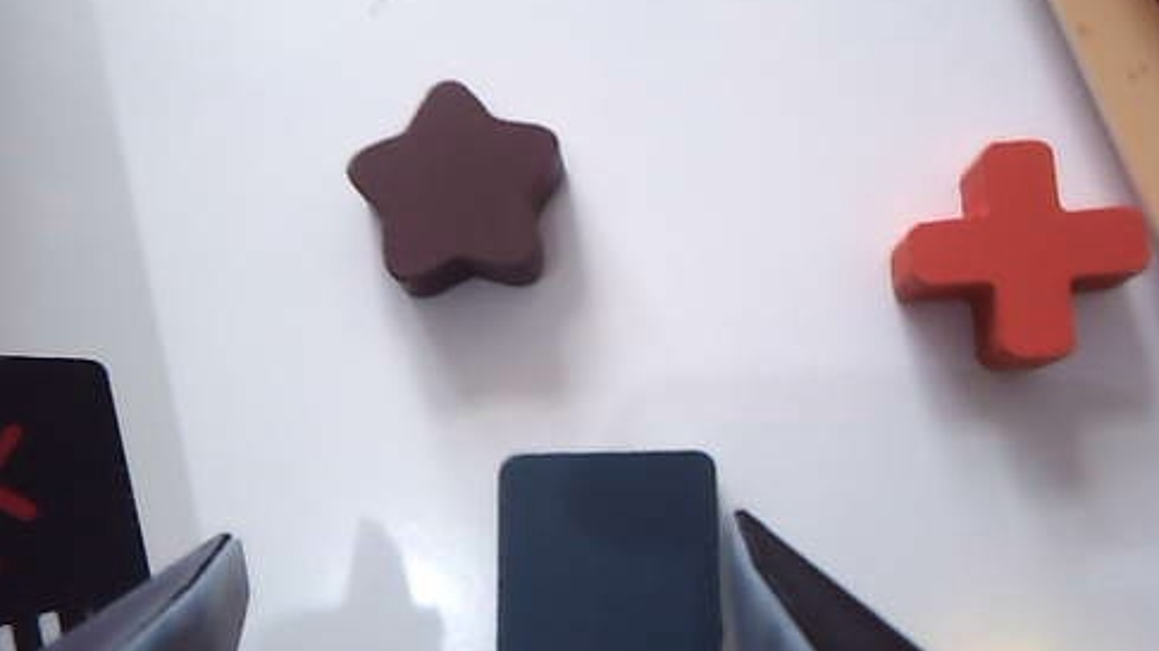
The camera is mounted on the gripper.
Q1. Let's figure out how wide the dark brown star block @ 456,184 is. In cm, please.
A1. 3 cm

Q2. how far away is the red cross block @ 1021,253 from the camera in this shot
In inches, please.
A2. 6 in

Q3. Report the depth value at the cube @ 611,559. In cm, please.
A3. 15 cm

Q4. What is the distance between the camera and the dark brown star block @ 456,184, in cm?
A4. 17 cm

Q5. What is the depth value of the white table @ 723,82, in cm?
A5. 18 cm

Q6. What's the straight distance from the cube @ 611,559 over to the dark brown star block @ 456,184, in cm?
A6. 6 cm

